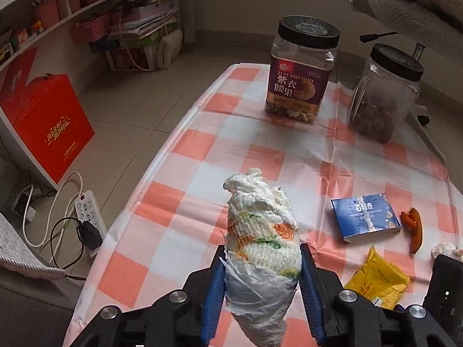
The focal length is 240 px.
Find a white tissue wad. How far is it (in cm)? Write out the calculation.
Location: (262, 261)
Edges: (225, 258), (301, 258)
Apparent size = 301 - 225 = 76 px
Physical size ≈ 3.4 cm
Distance from the camera = focal length * physical size / apparent size = 240 * 3.4 / 76 = 10.7 cm
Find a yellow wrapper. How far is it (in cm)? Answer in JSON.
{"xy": [379, 280], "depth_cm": 24.6}
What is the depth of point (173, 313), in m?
0.067
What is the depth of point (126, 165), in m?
0.656
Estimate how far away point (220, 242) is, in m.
0.275
